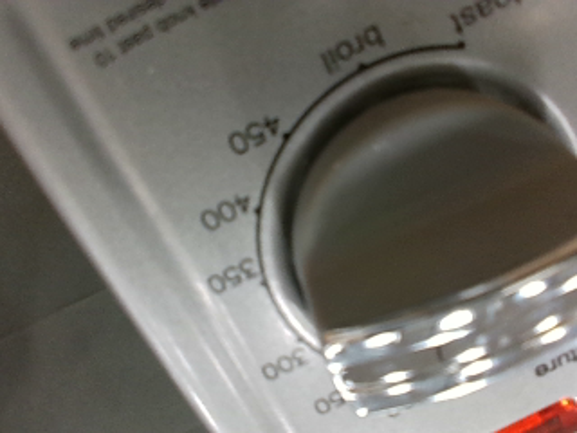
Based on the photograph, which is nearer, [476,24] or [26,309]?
[476,24]

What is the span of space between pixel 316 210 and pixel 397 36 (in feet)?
0.072

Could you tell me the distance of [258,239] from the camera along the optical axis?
67mm

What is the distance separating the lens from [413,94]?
0.063 metres

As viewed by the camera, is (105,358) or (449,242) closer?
(449,242)

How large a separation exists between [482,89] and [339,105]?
0.017 m

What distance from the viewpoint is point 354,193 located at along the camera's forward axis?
6.8 cm

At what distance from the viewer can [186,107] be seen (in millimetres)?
62

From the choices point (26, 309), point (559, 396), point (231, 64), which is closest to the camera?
point (231, 64)

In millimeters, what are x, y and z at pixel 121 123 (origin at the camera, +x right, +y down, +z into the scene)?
(-19, -10, 62)

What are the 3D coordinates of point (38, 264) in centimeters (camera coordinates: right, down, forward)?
(-19.1, 3.7, 41.0)

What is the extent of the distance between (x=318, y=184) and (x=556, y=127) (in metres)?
0.030

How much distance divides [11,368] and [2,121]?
42.2 centimetres

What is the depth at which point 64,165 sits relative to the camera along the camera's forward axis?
6.2 centimetres

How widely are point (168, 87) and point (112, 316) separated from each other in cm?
38.4

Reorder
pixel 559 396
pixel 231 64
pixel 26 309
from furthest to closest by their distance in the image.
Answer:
pixel 26 309 > pixel 559 396 > pixel 231 64

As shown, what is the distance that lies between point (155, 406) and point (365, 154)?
40.4 centimetres

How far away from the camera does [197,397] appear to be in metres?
0.072

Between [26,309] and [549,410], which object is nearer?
[549,410]

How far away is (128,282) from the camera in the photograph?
0.067m

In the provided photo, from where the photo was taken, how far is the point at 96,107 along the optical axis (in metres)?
0.061

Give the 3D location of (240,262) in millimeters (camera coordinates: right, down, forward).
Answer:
(-7, 6, 67)

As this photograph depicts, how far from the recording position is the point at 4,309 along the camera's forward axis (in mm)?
415
